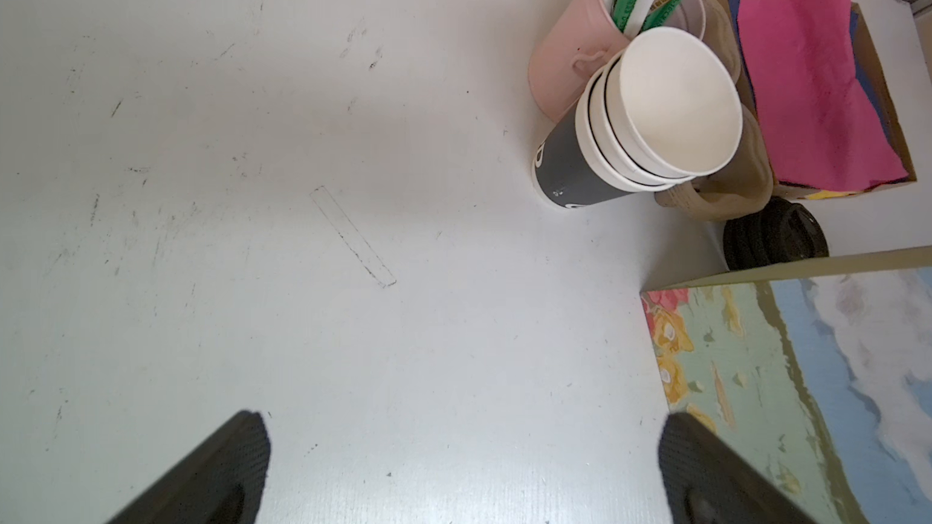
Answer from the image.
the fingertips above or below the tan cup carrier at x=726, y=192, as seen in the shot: Below.
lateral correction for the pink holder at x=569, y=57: Right.
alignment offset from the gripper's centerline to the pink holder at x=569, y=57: Right 8.3 centimeters, up 4.2 centimeters.
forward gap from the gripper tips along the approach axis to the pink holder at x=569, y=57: 27.4 centimeters.
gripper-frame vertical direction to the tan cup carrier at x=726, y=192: Down.
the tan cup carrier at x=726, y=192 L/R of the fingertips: Right.
